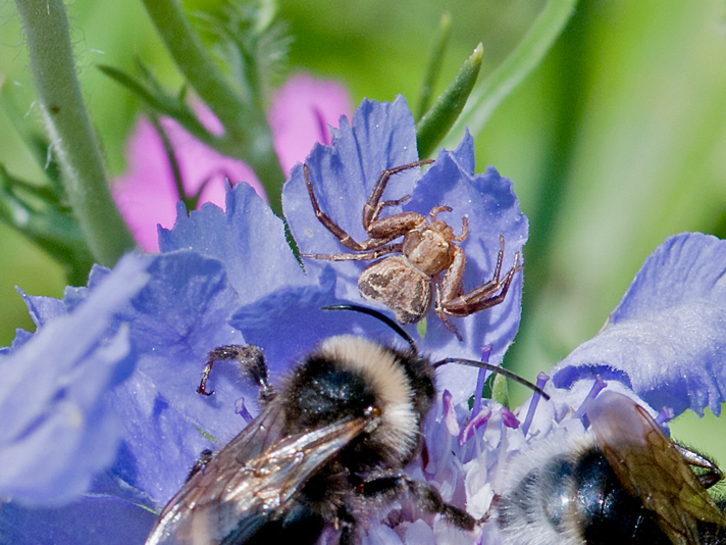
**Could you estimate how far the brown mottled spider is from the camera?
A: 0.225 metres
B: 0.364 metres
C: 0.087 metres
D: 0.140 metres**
C

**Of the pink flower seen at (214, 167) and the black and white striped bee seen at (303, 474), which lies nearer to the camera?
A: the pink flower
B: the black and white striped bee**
B

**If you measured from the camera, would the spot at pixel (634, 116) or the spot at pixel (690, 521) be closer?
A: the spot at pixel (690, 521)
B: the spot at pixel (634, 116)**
A

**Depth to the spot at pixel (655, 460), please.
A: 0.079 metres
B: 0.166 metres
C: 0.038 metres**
A

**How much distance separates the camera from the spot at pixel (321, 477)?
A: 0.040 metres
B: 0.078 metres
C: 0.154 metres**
B

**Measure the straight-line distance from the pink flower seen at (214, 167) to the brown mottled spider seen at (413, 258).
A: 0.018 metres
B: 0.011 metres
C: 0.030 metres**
C

